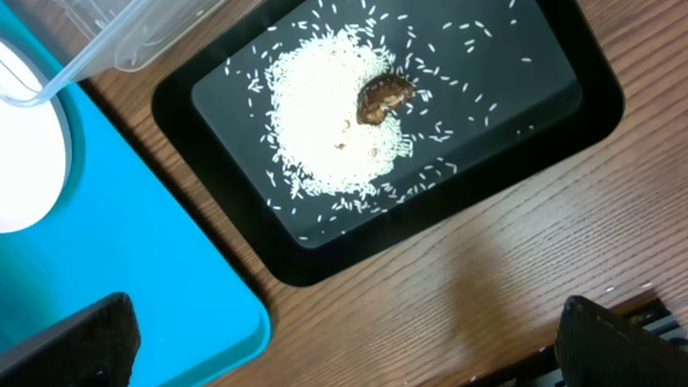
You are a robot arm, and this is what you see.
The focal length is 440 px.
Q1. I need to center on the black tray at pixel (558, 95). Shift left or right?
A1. Right

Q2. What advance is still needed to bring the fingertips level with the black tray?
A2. 8.7 inches

